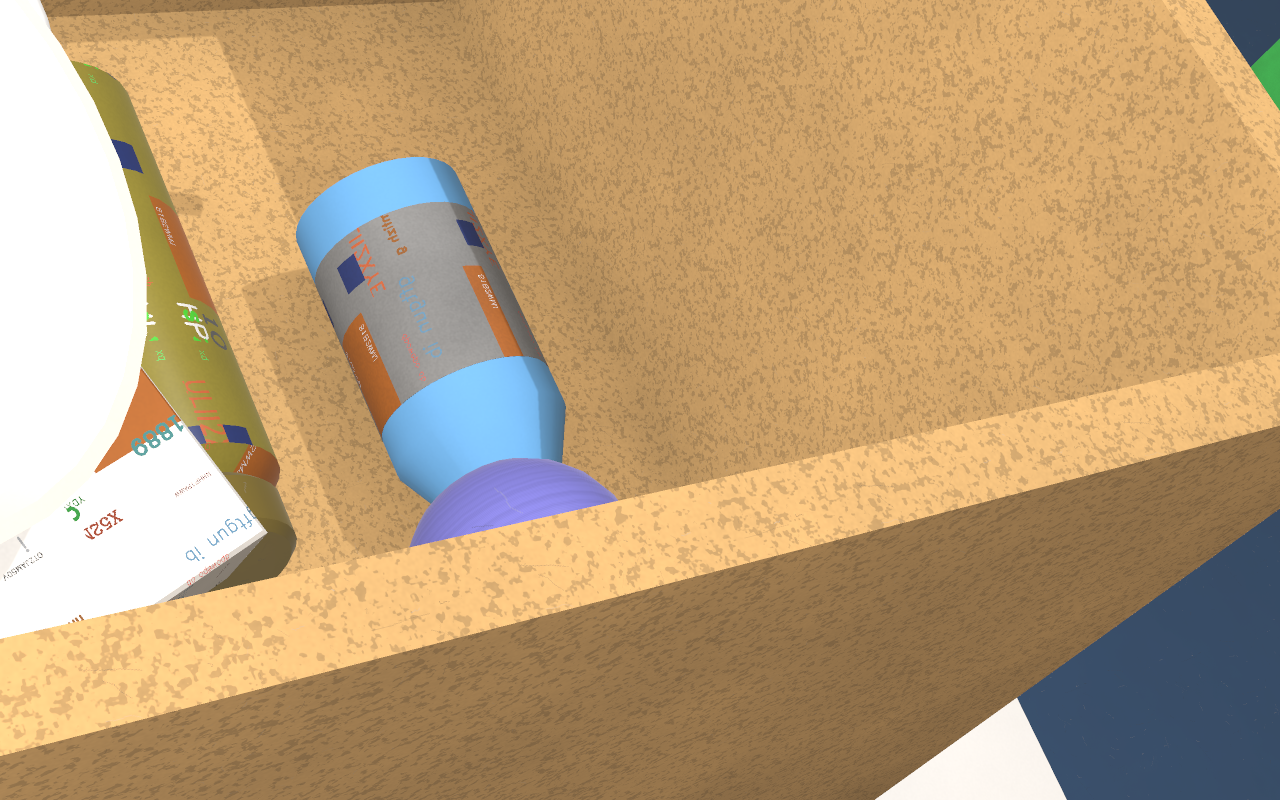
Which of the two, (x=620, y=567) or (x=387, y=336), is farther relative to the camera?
(x=387, y=336)

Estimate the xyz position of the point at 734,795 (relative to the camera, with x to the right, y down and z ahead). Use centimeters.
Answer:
(2.1, 8.8, 43.6)

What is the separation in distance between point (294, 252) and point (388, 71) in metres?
0.083

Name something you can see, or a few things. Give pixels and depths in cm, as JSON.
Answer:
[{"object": "bottle", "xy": [429, 324], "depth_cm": 49.9}]

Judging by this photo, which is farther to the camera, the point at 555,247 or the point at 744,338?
the point at 555,247

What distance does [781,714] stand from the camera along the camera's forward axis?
0.379 meters

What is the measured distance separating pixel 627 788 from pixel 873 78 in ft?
0.629

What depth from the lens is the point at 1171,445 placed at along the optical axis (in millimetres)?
329

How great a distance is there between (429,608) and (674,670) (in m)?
0.073

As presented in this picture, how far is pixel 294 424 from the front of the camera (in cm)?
51.8

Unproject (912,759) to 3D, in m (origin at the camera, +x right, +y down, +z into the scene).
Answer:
(0.070, 0.093, 0.503)

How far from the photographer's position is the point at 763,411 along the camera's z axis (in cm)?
53.0

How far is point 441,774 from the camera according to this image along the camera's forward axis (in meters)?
0.305

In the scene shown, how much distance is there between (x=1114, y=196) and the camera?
0.421 m

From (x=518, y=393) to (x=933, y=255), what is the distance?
0.110 m

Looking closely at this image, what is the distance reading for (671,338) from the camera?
1.833 feet

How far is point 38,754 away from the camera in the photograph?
0.218 meters

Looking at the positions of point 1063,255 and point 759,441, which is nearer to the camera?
point 1063,255
